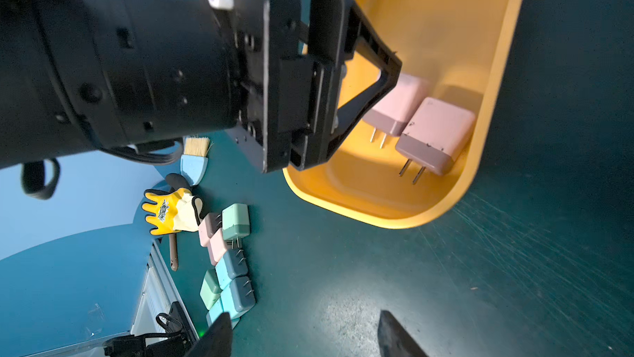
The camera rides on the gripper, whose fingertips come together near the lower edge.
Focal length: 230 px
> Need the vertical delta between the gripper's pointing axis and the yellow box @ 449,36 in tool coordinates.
Up 11.3cm
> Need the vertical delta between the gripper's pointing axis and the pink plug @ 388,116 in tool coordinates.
Up 5.5cm
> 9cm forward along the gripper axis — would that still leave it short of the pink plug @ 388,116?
Yes
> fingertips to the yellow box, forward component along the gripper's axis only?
About 18.1cm
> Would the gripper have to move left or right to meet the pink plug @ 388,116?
Right
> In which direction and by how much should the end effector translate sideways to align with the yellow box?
Right 12.5cm
